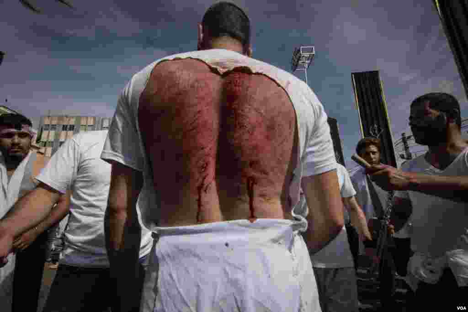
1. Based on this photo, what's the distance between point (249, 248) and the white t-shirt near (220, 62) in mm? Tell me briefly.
Close to 427 millimetres.
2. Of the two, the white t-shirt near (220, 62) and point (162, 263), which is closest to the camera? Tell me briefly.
Point (162, 263) is nearer the lens.
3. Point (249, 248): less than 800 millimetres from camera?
yes
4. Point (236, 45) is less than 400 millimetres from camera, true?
no
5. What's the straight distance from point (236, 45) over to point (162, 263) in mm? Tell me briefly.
That's roughly 567 millimetres.
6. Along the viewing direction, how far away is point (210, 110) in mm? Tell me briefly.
Looks like 696 millimetres.
